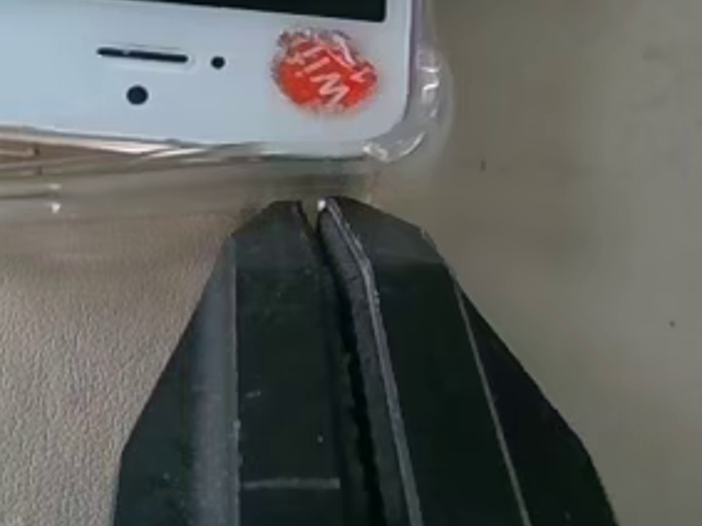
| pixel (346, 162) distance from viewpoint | 10 cm |
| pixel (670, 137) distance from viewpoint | 11 cm |
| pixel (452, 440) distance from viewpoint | 6 cm |
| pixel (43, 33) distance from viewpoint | 10 cm |
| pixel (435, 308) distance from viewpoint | 7 cm |
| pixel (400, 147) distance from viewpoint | 10 cm |
